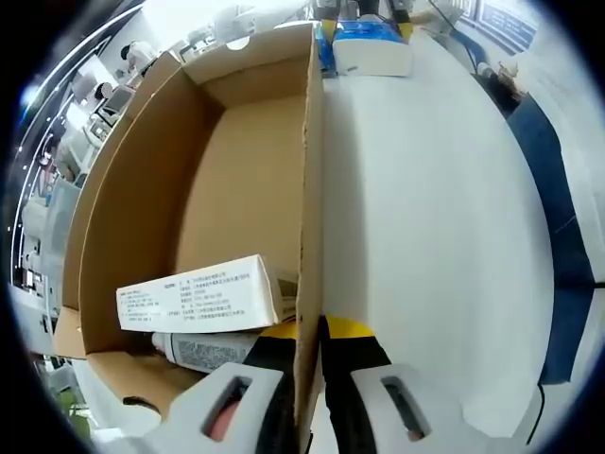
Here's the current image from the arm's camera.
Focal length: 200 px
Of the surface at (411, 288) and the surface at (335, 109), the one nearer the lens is the surface at (411, 288).
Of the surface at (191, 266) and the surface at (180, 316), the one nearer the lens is the surface at (180, 316).
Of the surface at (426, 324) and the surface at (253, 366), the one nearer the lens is the surface at (253, 366).
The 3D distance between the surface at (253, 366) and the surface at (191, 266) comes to 12.1 cm.
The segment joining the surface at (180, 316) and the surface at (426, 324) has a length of 14.9 cm.
